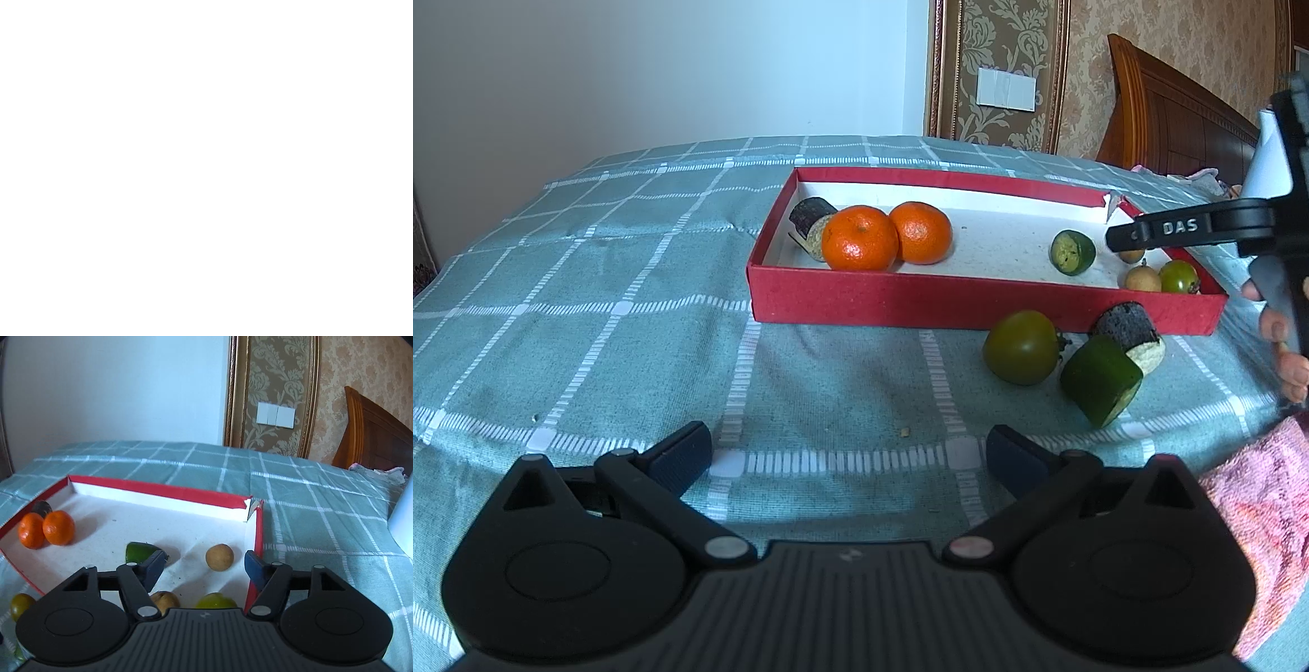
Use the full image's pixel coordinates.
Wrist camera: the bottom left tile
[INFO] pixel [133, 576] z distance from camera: 78 mm
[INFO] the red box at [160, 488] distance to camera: 247 mm
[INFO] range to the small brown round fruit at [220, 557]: 170 mm
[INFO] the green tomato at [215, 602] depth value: 120 mm
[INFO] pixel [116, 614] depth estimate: 51 mm
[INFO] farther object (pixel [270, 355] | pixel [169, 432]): pixel [169, 432]
